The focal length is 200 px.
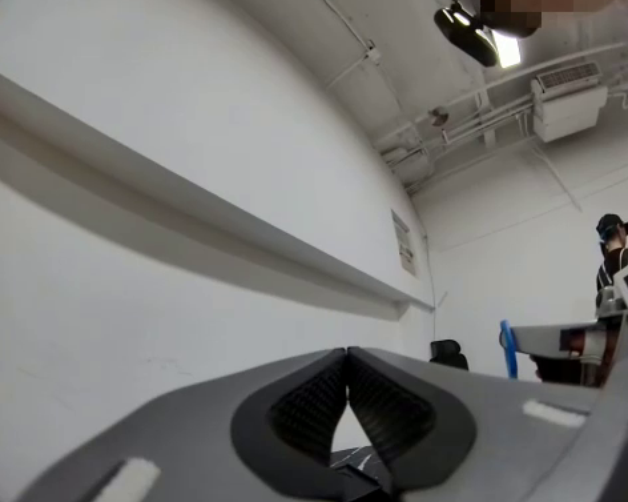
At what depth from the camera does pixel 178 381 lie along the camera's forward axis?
16.15 inches

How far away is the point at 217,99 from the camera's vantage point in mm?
562

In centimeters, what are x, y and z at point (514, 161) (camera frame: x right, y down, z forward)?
(227.7, -106.0, 154.1)

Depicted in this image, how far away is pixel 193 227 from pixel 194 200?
0.107 meters

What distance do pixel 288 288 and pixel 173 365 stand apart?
0.458 m

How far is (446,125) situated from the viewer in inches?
65.73

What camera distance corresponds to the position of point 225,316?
22.27 inches

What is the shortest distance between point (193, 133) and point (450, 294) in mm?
2242

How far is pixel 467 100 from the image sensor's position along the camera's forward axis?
1.406 metres

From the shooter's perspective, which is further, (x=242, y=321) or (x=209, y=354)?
(x=242, y=321)

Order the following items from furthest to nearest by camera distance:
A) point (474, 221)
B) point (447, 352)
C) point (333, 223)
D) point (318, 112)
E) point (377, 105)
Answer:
point (474, 221)
point (377, 105)
point (447, 352)
point (318, 112)
point (333, 223)

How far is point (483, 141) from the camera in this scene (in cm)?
176.9

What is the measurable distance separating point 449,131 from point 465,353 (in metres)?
2.263

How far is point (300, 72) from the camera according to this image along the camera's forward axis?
1.162 metres

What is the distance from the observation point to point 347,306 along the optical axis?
3.273 ft

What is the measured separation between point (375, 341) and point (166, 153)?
4.087 ft

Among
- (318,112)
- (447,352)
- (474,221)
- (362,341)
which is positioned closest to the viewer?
(362,341)

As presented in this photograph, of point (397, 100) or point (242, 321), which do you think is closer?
point (242, 321)

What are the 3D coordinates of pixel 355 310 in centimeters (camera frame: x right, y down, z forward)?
(22.1, 32.4, 103.3)

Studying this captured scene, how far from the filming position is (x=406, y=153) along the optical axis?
1.885 meters

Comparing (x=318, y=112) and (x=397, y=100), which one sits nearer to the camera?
(x=318, y=112)

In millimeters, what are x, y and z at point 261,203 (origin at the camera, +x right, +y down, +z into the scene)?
(-157, -141, 583)

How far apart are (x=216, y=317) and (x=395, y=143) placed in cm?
216.8
